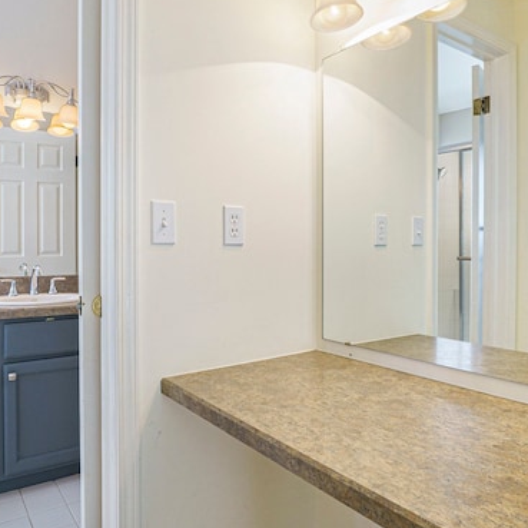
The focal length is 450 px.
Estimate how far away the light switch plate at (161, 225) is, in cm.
118.4
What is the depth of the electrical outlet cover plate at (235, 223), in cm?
130.1
